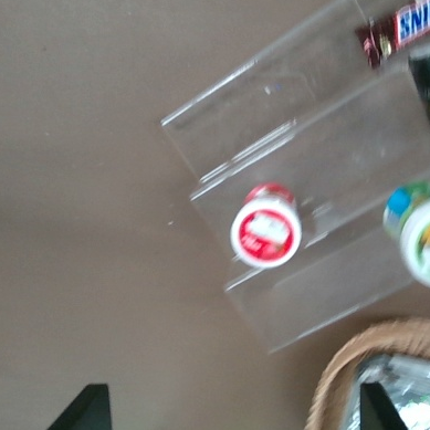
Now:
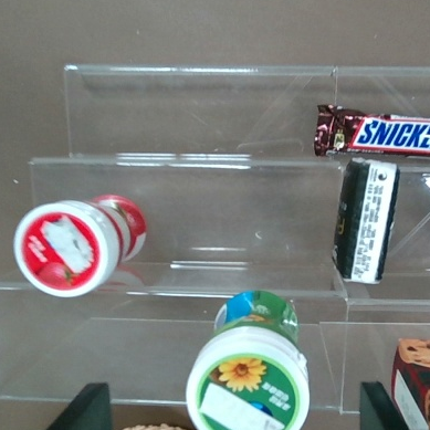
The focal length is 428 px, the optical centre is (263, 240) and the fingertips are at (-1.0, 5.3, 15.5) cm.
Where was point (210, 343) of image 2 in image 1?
[406, 228]
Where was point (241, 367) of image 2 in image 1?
out of view
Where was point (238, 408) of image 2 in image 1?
out of view
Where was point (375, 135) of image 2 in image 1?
[412, 25]
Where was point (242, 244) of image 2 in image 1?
[363, 166]
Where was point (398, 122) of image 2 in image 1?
[424, 2]
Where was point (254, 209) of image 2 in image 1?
[357, 136]
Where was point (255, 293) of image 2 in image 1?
[402, 188]
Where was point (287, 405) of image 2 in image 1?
out of view
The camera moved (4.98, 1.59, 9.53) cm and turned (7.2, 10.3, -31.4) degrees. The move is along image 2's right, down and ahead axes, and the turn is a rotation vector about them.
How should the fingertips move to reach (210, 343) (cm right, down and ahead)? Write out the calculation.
Same point in image 1: (406, 228)
Lens distortion: small
Corrected for the turn = (406, 228) rotated by (-7.2, -10.3, 31.4) degrees = (301, 333)
Parallax in x = 301 - 210 = 91 px
Pixels from centre = 301 - 263 = 38 px
Depth = (focal length · move right - pixels from centre · move ahead) / parallax = (428 · 4.98 - 38 · 9.53) / 91 = (2131.44 - 362.14) / 91 = 1769.3 / 91 = 19.4 cm
Right of the camera = (x - centre x) · depth / focal length = (210 - 263) · 19.4 / 428 = -2.4 cm
Down from the camera = (y - centre y) · depth / focal length = (343 - 240) · 19.4 / 428 = 4.7 cm
Offset = (right, down, depth) - fingertips = (-2.4, 4.7, 19.4) - (-1.0, 5.3, 15.5) = (-1.4, -0.6, 3.9) cm
Would closing now pinch that exact spot? no
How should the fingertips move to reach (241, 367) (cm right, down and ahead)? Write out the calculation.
Same point in image 1: out of view, so can't triangulate
Depth ≈ 18.3 cm
Right of the camera = (x - centre x) · depth / focal length = (241 - 263) · 18.3 / 428 = -0.9 cm
Down from the camera = (y - centre y) · depth / focal length = (367 - 240) · 18.3 / 428 = 5.4 cm
Offset = (right, down, depth) - fingertips = (-0.9, 5.4, 18.3) - (-1.0, 5.3, 15.5) = (0.1, 0.1, 2.8) cm
Would closing now pinch that exact spot? no
